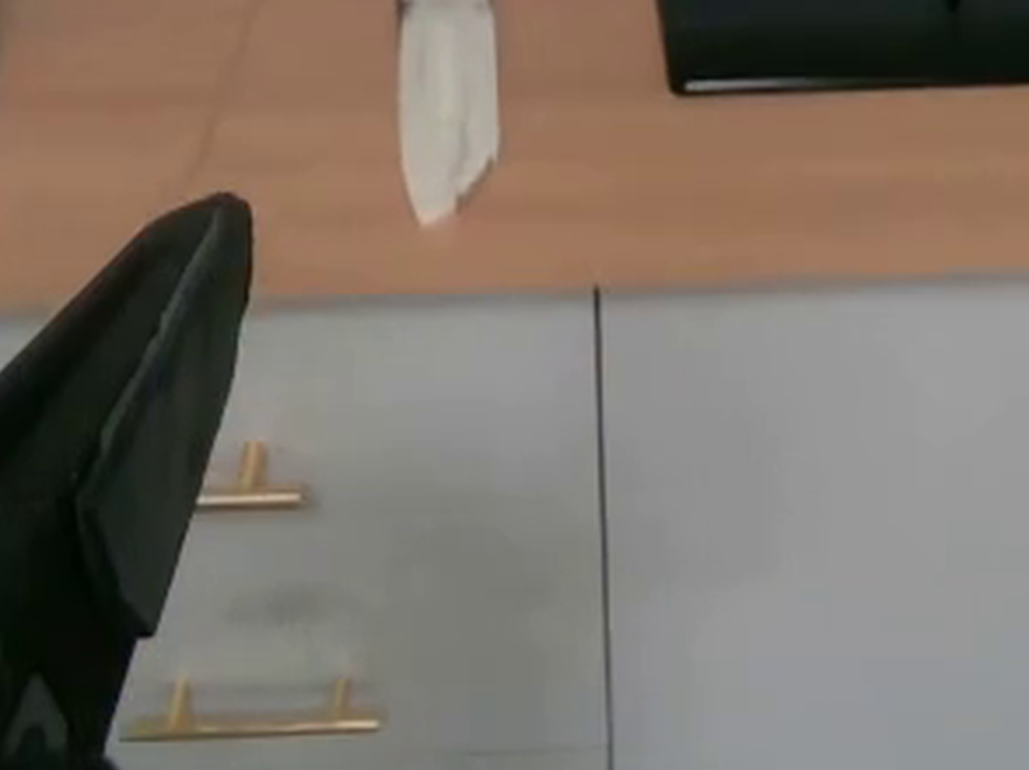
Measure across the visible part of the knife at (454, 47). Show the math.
Real size ≈ 4.2 cm
Endpoints: (400, 47), (495, 47)
Apparent size = 495 - 400 = 95 px
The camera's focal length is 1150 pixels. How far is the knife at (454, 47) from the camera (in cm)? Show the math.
Depth = focal length * real size / apparent size = 1150 * 4.2 / 95 = 50.8 cm
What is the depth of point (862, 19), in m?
0.520
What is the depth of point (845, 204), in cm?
44.3
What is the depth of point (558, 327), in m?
0.479
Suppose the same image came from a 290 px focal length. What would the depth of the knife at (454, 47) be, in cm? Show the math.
Depth = focal length * real size / apparent size = 290 * 4.2 / 95 = 12.8 cm
